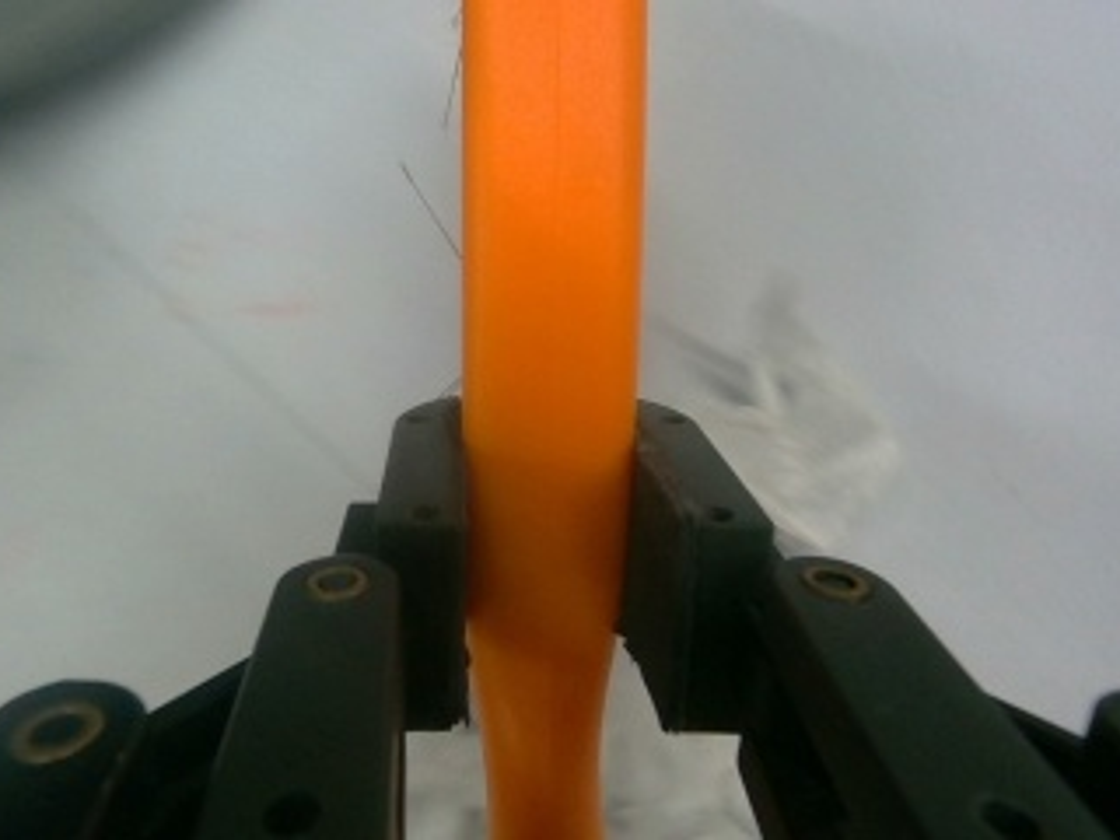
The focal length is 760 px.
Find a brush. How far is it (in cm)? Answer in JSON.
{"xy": [554, 264], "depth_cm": 8.8}
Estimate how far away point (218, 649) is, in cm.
19.0
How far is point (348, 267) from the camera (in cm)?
20.8
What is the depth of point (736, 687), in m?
0.08
